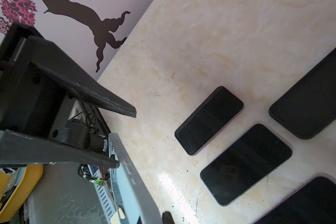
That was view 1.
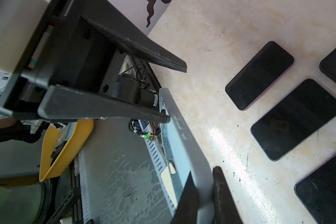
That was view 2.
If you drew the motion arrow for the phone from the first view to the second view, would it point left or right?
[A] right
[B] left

[A] right

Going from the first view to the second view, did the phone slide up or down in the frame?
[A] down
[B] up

[B] up

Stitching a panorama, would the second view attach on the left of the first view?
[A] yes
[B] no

[A] yes

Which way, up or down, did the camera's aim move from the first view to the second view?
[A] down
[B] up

[A] down

